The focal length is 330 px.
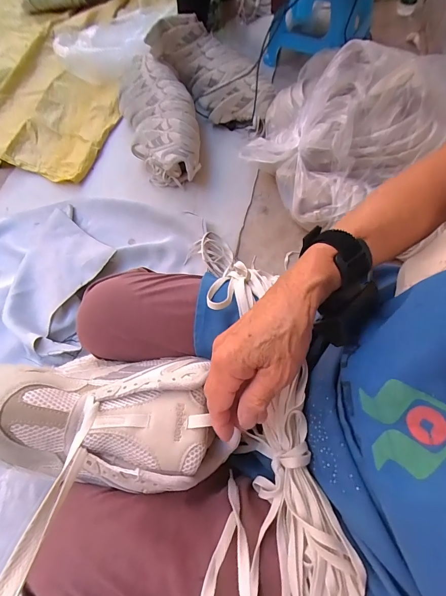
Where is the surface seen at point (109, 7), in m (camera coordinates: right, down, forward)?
(-0.523, -1.336, 1.500)

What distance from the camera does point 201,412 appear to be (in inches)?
11.38

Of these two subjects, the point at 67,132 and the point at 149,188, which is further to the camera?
the point at 67,132

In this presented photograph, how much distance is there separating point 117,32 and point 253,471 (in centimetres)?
160.8

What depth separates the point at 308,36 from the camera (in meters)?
1.194

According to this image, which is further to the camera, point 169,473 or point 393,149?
point 393,149

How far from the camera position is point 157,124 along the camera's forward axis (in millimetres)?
957

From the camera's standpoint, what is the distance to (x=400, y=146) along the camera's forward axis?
716mm

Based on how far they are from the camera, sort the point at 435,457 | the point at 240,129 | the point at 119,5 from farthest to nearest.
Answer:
the point at 119,5
the point at 240,129
the point at 435,457

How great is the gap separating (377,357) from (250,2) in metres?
1.741

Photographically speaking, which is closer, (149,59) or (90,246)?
(90,246)

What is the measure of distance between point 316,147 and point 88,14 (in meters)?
1.459

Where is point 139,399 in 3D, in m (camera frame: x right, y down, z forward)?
(-0.074, 0.091, 0.290)

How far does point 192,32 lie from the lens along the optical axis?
3.487 ft

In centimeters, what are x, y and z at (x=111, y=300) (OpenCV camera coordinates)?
(-11.9, 0.2, 34.8)

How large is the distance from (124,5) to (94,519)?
84.44 inches

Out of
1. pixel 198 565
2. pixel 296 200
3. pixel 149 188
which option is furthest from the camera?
pixel 149 188

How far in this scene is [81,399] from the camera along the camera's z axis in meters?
0.288

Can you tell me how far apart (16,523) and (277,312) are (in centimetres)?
48.5

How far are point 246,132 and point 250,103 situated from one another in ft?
0.293

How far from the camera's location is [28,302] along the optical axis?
30.80 inches

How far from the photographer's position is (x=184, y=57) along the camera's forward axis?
3.477 feet

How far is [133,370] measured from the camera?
338 mm
